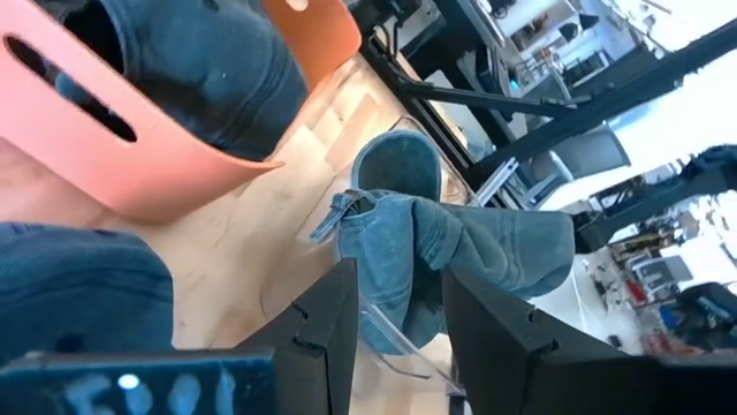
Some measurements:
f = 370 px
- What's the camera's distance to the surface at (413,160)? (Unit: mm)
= 372
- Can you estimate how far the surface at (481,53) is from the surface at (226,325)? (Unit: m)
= 1.065
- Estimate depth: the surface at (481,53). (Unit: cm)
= 108.7
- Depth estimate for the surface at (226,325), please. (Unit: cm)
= 28.5
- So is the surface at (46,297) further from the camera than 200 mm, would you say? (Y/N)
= N
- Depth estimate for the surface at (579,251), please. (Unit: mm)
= 870
